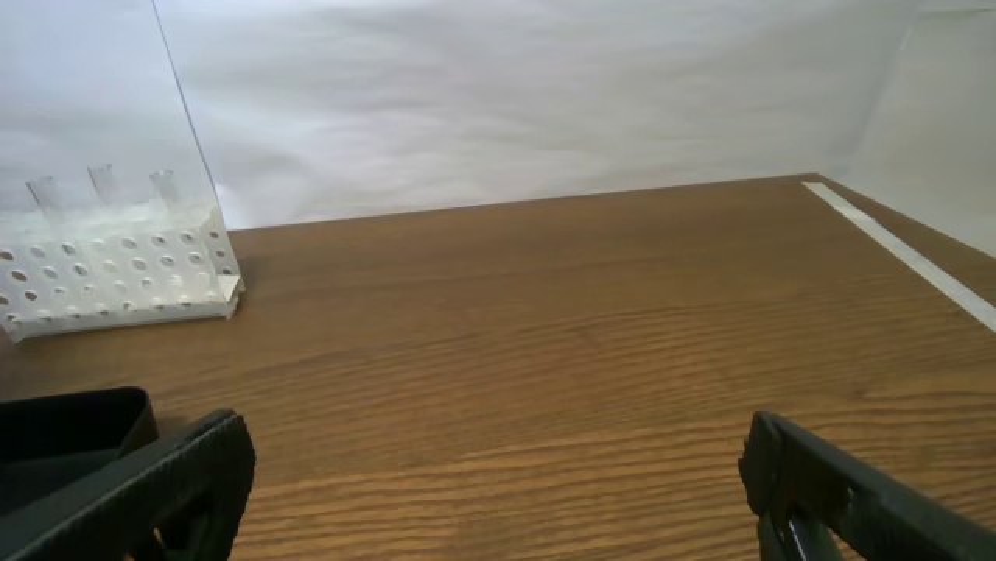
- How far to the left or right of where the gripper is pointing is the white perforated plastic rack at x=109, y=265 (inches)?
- Left: 13.2 in.
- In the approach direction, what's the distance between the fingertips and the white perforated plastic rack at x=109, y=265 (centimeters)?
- 26.3 cm.
